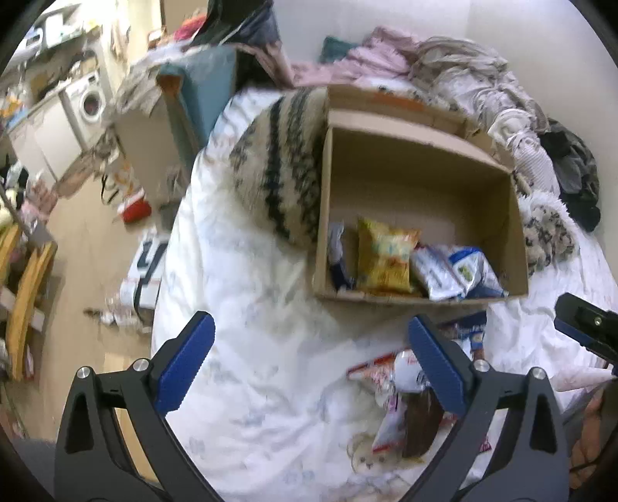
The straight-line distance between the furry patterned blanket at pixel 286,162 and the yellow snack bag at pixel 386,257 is 7.2 inches.
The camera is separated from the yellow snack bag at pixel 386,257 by 10.4 inches.
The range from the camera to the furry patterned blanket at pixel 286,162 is 12.3 inches.
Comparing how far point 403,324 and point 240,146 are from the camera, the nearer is point 403,324.
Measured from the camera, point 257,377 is 8.8 inches away.
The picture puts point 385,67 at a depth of 41.3 inches.
